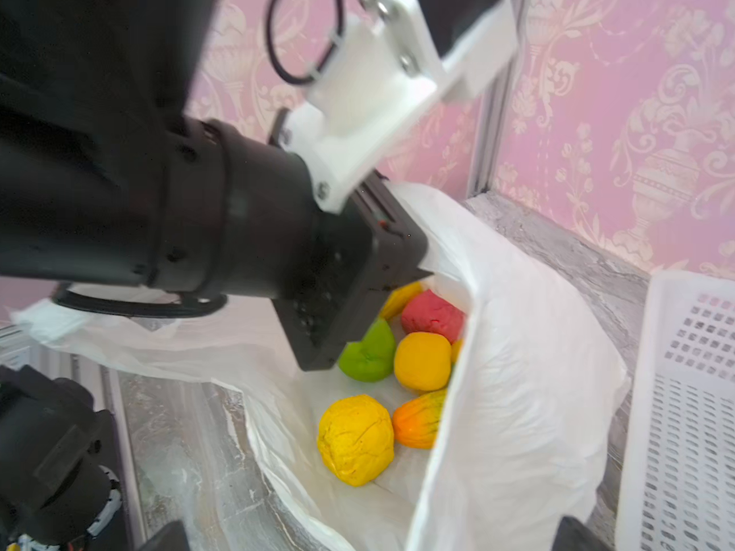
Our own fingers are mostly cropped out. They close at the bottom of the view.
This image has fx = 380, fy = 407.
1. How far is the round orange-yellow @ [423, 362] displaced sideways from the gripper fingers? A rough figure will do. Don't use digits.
Six centimetres to the right
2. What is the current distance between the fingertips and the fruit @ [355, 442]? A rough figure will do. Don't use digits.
Twenty-four centimetres
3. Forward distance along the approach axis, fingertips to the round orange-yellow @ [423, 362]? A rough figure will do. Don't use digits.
Twenty-seven centimetres
